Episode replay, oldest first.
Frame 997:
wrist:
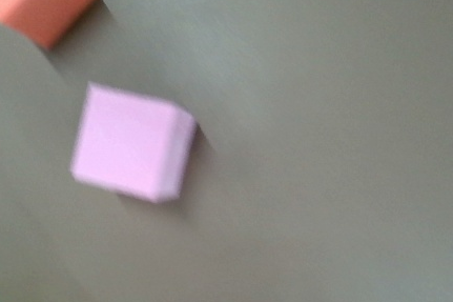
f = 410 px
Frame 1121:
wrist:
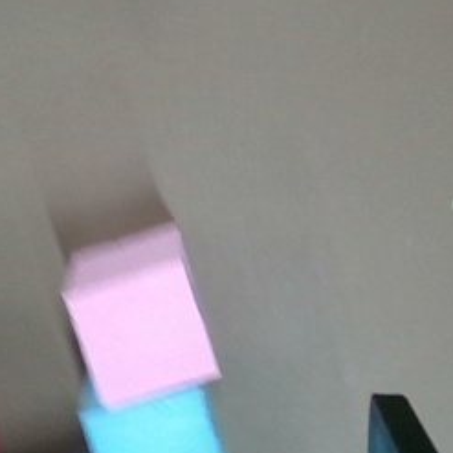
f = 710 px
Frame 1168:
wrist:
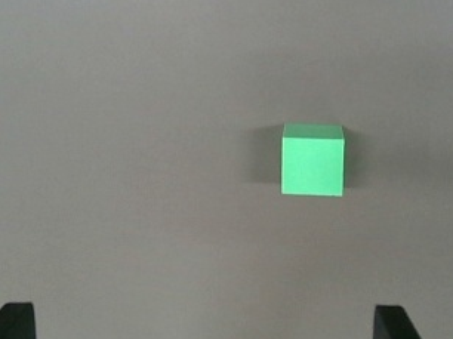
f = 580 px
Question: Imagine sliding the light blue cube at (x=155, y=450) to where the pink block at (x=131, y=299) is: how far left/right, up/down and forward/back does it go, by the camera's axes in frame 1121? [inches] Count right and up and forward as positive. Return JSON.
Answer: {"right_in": -0.4, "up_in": 3.1, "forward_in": -0.8}

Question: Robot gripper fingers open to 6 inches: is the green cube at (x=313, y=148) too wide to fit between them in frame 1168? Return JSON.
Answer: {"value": false}

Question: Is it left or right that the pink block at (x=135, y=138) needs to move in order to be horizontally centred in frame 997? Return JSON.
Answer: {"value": "right"}

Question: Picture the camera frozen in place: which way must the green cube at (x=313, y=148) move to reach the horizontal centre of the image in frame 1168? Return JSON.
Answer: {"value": "left"}

